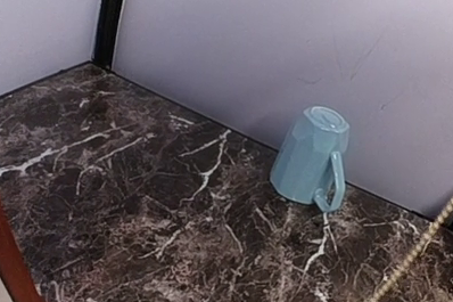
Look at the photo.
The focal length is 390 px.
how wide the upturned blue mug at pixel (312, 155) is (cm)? 8.5 centimetres
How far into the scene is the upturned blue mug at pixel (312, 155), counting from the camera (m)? 0.470 metres
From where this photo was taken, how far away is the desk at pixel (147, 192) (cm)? 42.9 centimetres
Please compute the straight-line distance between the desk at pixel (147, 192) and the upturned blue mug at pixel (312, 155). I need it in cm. 20.1 centimetres
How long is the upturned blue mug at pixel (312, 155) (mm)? 127 millimetres
